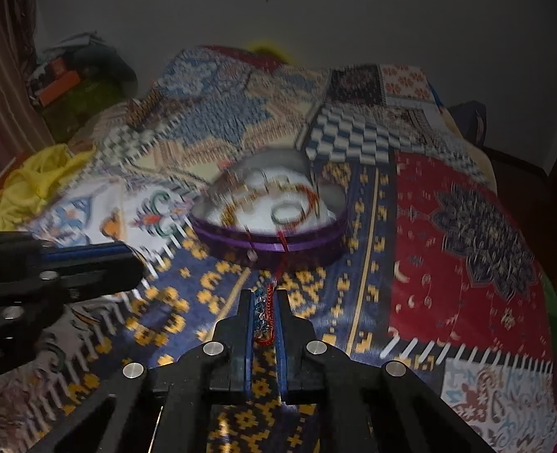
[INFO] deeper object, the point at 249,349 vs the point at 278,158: the point at 278,158
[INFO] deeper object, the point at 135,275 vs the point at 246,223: the point at 246,223
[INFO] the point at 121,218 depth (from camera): 18.6 cm
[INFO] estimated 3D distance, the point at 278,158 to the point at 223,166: 6.2 cm
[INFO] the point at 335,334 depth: 11.9 cm
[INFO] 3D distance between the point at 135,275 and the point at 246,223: 7.9 cm
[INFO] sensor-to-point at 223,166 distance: 23.6 cm
